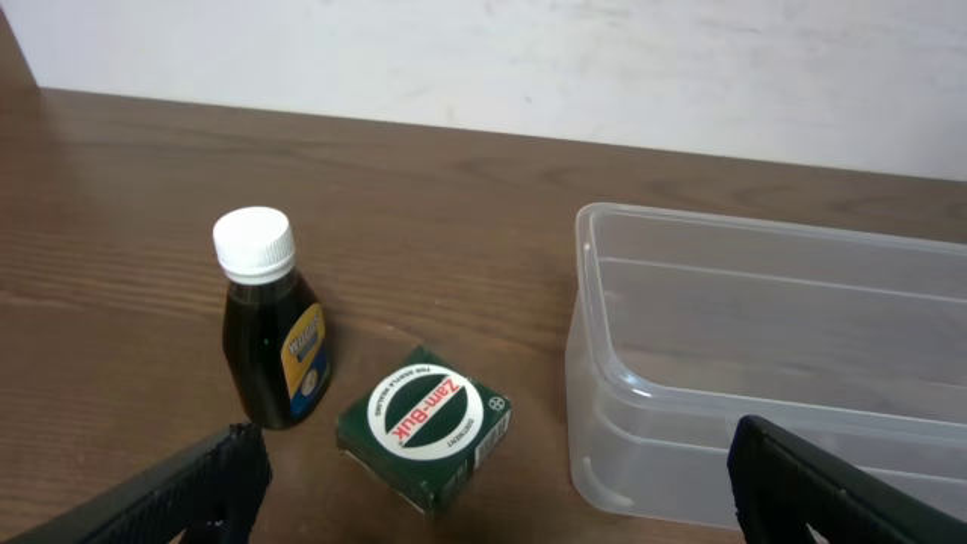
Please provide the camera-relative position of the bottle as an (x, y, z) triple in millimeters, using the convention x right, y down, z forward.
(-94, 24, 215)
